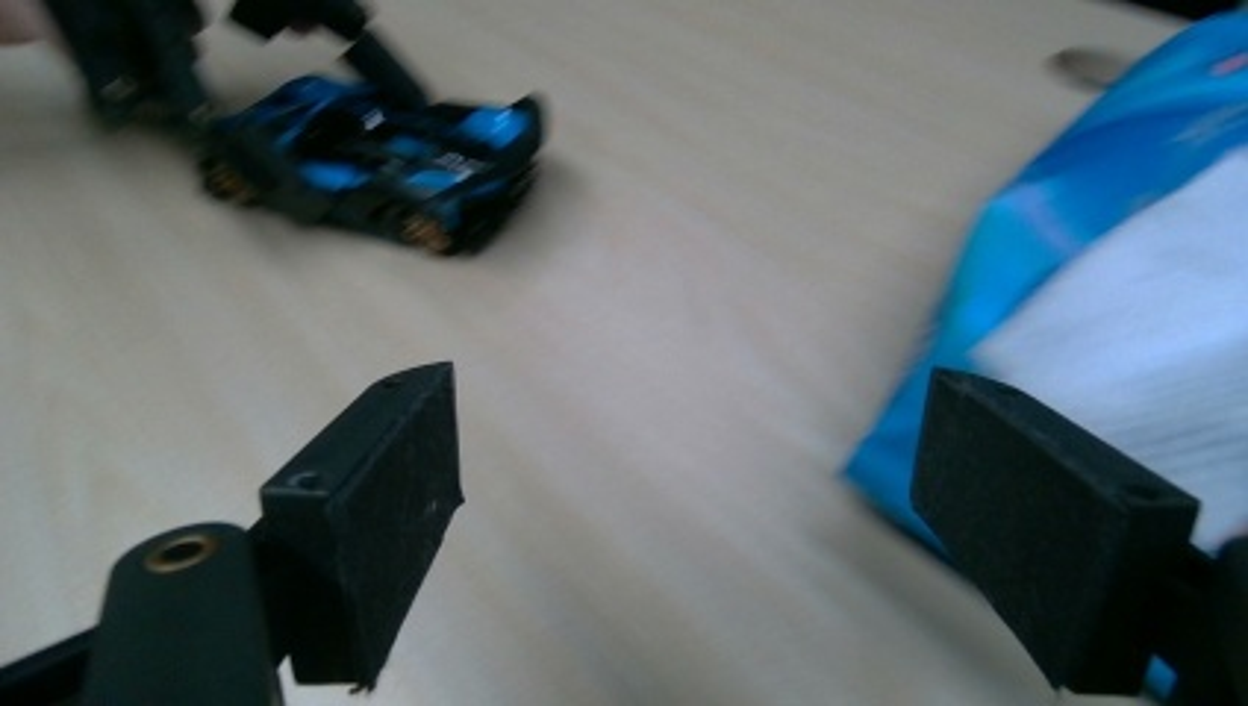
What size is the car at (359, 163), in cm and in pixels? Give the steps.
Real size ≈ 11.4 cm
Edge pixels: (205, 148), (530, 180)
Apparent size = √((530 - 205)² + (180 - 148)²) = 327 px
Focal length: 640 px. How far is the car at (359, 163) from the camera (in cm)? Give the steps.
Distance = focal length × real size / apparent size = 640 × 11.4 / 327 = 22.3 cm
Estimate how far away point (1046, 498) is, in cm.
7.1
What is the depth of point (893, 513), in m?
0.16
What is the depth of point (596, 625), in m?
0.16
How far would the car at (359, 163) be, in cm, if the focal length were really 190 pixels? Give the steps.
Distance = focal length × real size / apparent size = 190 × 11.4 / 327 = 6.6 cm
